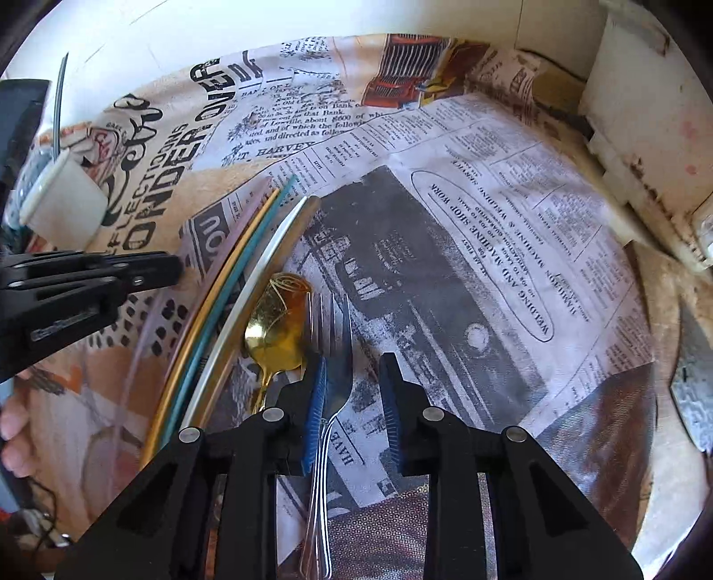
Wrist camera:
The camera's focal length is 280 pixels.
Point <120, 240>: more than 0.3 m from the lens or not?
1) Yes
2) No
2) No
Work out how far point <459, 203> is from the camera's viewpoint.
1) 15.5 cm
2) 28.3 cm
1) 15.5 cm
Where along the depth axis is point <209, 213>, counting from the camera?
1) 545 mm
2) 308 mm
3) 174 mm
3) 174 mm
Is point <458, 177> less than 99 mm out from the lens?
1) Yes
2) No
2) No
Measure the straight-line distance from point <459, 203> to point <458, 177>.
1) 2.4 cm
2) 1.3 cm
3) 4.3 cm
1) 2.4 cm
